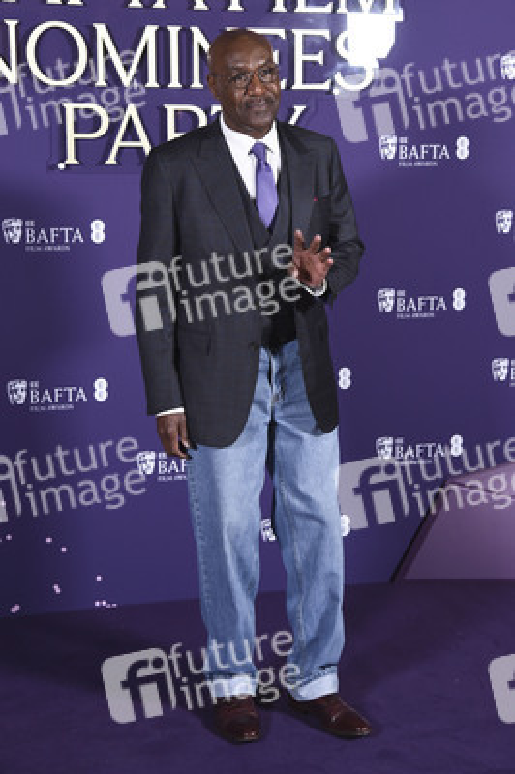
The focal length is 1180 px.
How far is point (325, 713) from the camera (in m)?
3.165
